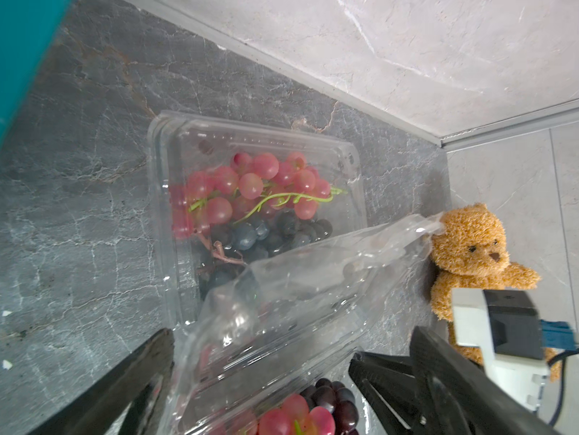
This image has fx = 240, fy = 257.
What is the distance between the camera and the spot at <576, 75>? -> approximately 35.3cm
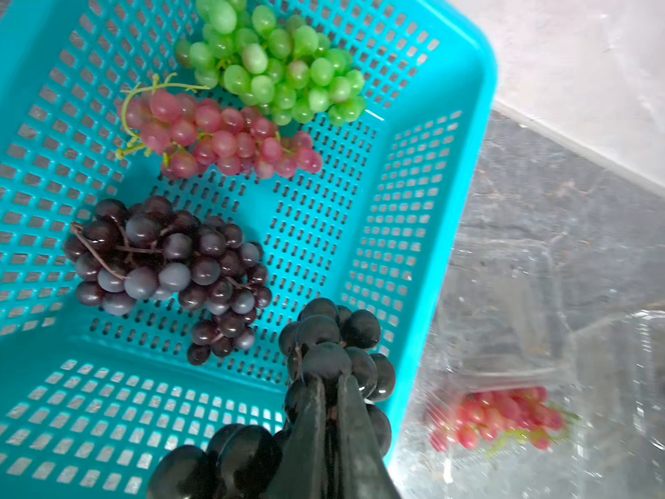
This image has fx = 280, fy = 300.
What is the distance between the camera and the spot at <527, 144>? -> approximately 35.9cm
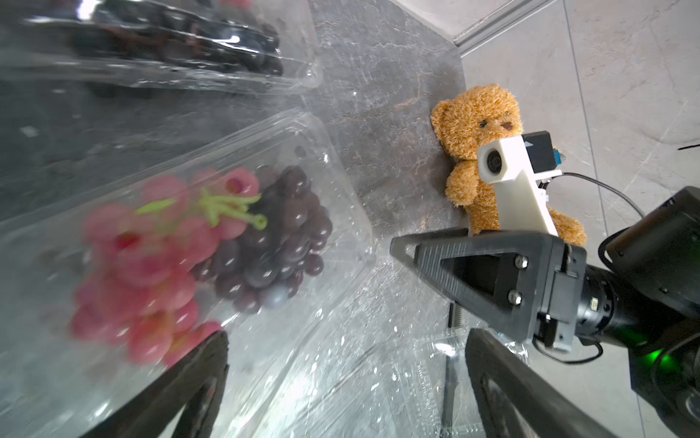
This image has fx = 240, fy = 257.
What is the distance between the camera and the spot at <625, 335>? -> approximately 17.6cm
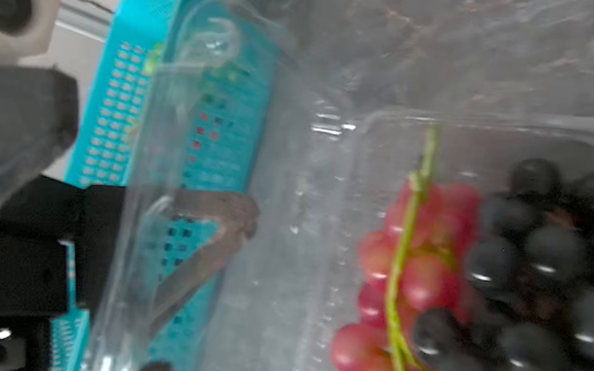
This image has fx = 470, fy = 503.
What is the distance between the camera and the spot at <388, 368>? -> approximately 18.5cm
